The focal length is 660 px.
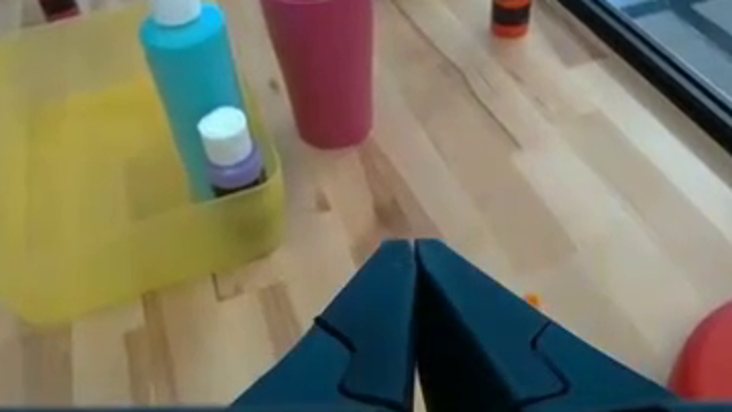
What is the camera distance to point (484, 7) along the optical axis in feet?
1.987

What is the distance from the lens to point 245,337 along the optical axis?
1.273 ft

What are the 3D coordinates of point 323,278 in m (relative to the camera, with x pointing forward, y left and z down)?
(0.412, 0.026, 0.044)

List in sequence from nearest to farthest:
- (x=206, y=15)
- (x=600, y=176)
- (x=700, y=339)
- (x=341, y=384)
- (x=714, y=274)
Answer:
1. (x=341, y=384)
2. (x=700, y=339)
3. (x=206, y=15)
4. (x=714, y=274)
5. (x=600, y=176)

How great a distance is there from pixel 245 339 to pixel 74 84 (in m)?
0.304

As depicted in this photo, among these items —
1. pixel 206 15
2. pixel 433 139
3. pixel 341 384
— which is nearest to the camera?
pixel 341 384

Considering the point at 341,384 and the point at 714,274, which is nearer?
the point at 341,384

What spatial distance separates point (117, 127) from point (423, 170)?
0.818ft

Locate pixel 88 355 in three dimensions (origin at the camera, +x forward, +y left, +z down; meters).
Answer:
(0.387, 0.160, 0.086)

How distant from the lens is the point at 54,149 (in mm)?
516

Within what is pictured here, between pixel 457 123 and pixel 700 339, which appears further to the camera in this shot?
pixel 457 123

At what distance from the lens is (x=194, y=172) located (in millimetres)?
420

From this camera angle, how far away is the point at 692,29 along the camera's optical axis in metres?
1.960

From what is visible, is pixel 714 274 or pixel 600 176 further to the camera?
pixel 600 176

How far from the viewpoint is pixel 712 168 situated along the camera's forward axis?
0.448 metres

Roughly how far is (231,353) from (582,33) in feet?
1.301

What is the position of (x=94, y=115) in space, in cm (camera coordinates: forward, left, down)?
(54.0, 22.3, -7.5)

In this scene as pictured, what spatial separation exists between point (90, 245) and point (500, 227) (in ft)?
0.805

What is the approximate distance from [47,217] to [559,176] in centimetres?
35.7

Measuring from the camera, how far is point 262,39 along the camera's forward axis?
1.960 feet

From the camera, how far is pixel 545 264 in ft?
1.333

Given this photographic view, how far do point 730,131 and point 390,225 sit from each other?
24.4 cm

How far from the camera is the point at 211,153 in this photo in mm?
366
